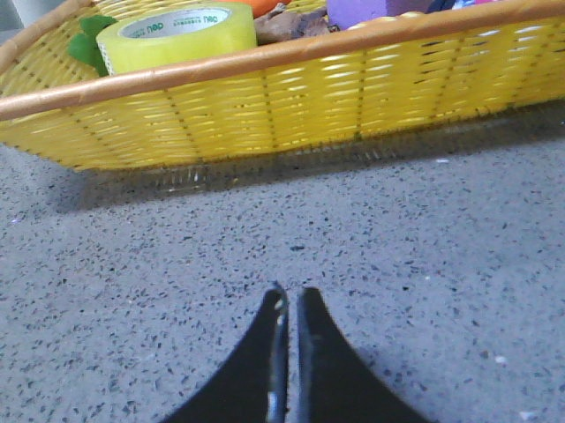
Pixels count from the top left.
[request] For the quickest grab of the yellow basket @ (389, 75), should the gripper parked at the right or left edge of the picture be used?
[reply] right
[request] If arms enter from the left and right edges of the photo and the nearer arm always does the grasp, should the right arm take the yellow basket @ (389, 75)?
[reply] yes
